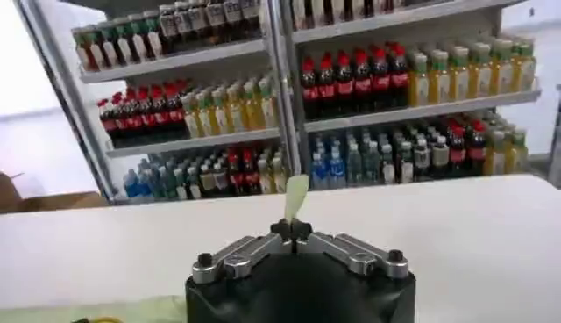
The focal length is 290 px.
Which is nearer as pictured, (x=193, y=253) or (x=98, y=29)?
(x=193, y=253)

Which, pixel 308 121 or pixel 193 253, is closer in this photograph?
pixel 193 253

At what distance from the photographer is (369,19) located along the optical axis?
41.88 inches

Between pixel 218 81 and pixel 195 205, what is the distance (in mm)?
1078

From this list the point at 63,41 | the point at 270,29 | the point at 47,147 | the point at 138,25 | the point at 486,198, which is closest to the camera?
the point at 486,198

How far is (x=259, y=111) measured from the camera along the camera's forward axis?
1.267 meters

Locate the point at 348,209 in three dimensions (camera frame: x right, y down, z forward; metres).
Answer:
(0.108, 0.070, 0.487)

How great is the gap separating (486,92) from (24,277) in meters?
1.437

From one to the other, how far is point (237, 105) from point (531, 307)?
115.2 centimetres

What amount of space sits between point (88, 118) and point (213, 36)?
1.423 metres

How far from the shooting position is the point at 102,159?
2.176 meters

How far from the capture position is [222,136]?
4.253ft

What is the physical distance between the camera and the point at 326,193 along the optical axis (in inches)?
21.56

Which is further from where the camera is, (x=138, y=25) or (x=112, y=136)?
(x=112, y=136)

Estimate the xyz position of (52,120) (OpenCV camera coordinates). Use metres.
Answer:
(-1.696, -0.340, 2.099)

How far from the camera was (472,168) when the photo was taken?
1201 mm

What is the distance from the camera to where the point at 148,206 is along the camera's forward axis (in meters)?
0.626

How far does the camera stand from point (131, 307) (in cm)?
36.7

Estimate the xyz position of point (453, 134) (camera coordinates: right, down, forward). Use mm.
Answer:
(692, -132, 1176)

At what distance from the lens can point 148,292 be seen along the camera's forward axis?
0.387 meters

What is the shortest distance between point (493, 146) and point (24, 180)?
3207 millimetres

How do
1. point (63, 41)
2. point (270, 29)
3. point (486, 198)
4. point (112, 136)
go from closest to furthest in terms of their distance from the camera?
point (486, 198) < point (270, 29) < point (112, 136) < point (63, 41)

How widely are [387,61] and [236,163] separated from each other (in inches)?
30.81
